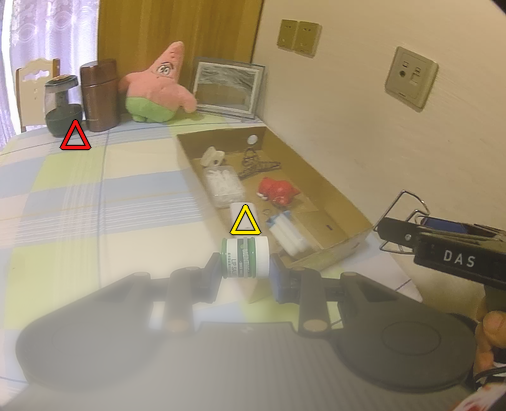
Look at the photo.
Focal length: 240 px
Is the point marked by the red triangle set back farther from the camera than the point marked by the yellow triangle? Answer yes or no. Yes.
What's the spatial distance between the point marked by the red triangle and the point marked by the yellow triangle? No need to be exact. 553 mm.
